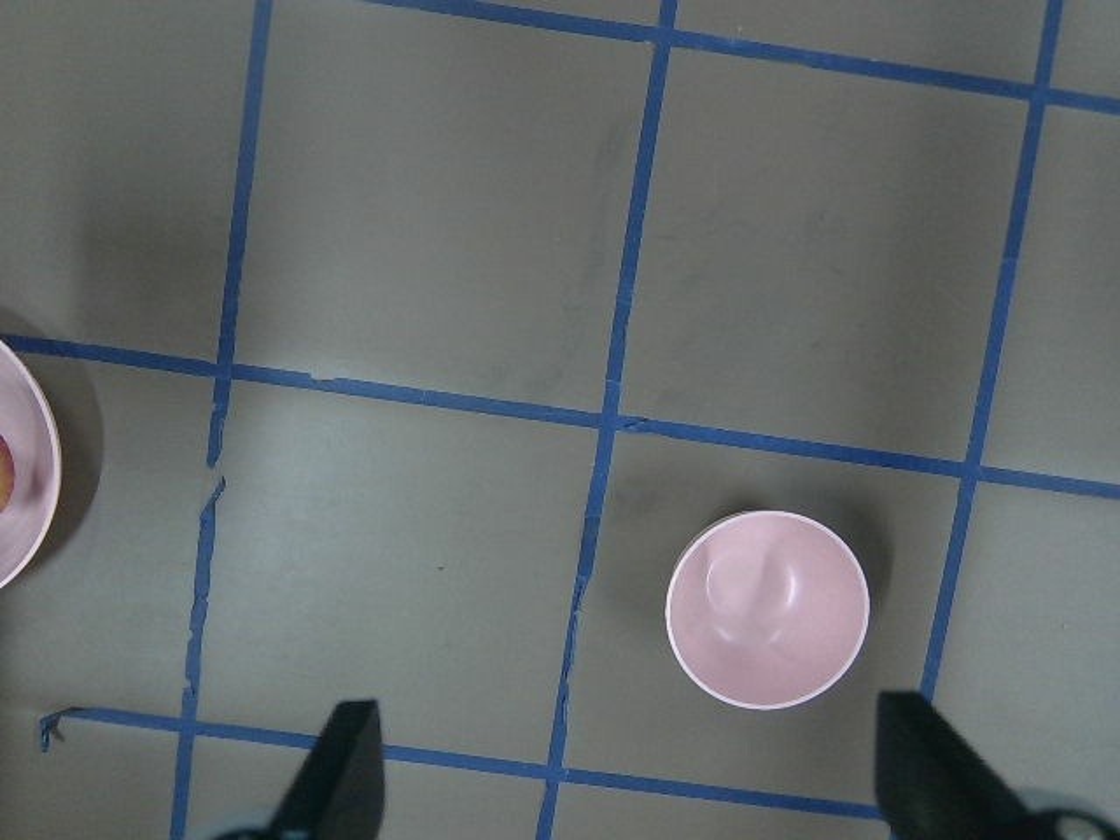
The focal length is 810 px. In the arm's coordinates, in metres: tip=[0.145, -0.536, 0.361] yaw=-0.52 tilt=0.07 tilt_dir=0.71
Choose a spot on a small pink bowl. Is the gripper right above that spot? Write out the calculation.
Small pink bowl: pixel (767, 604)
Where the gripper would land: (575, 490)
Offset right in the picture ≈ 0.122 m
Offset up in the picture ≈ -0.079 m
Picture right, in the arm's axes = (cos(yaw), sin(yaw)) = (cos(-0.52), sin(-0.52)) = (0.868, -0.497)
Picture up, in the arm's axes = (-sin(yaw), cos(yaw)) = (0.497, 0.868)
Move = offset right · picture right + offset up · picture up = 0.122 · (0.868, -0.497) + (-0.079) · (0.497, 0.868) = (0.067, -0.129) m
Goal = tip + move = (0.145, -0.536) + (0.067, -0.129) = (0.212, -0.665) m
Distance to move = √(0.067² + (-0.129)²) = 0.145 m
Lined up (within 0.02 m)? 0.145 ≥ 0.02, so no
